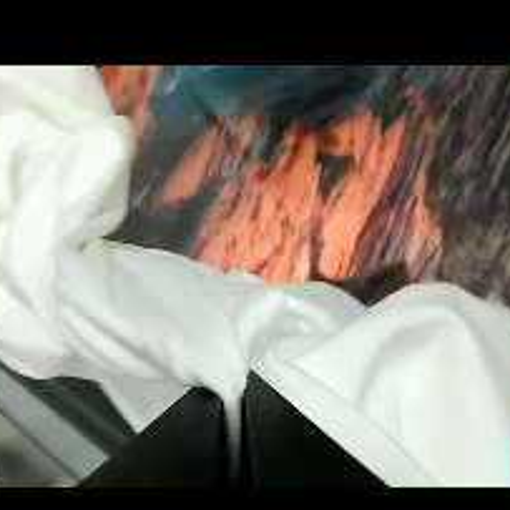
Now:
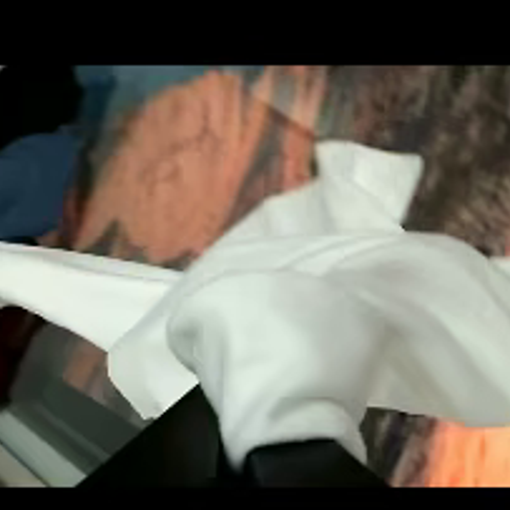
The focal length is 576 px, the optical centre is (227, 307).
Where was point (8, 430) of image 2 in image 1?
out of view
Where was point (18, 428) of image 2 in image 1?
out of view
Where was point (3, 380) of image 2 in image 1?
out of view
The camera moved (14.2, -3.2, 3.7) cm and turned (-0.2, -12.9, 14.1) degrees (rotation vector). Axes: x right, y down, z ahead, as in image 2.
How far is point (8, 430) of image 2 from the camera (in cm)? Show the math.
Match in image 1: out of view, so can't triangulate
Depth by eye: about 82.2 cm
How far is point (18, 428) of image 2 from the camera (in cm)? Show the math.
Match in image 1: out of view, so can't triangulate
Depth by eye: about 80.4 cm
